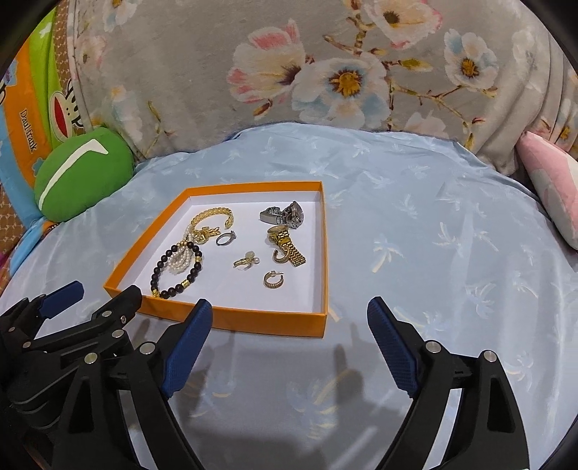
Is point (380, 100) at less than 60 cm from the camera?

Yep.

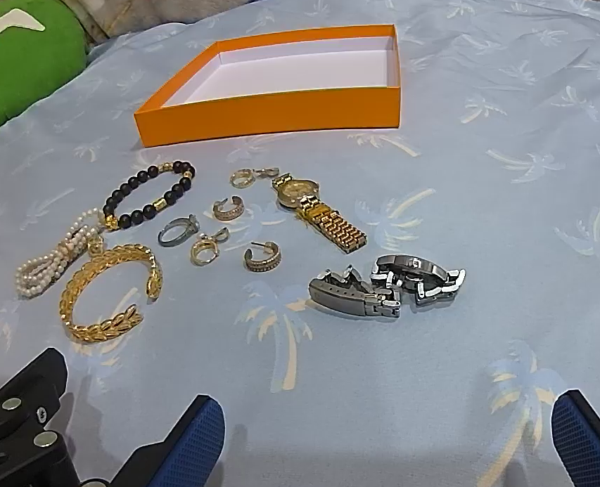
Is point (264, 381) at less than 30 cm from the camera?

Yep.

